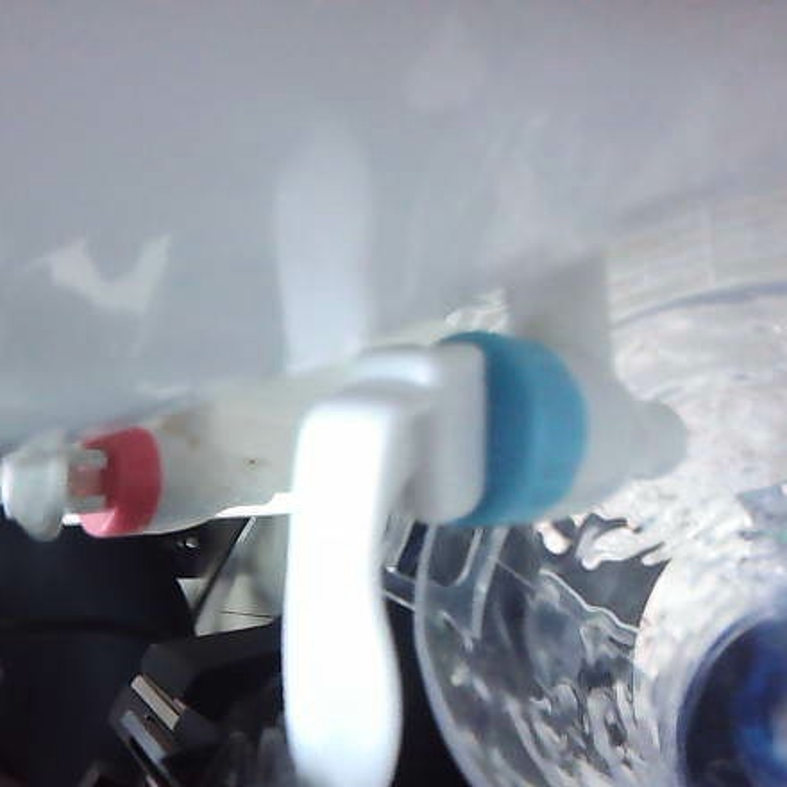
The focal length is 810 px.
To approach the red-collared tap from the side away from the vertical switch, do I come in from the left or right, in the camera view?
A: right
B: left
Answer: B
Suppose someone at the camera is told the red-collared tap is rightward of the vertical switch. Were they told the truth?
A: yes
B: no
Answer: B
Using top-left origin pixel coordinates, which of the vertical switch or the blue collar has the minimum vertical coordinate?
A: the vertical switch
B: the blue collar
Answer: B
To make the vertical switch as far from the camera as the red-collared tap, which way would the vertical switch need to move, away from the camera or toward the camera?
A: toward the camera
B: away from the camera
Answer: B
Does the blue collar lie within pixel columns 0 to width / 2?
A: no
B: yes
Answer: A
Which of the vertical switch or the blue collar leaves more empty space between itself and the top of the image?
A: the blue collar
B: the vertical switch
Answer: B
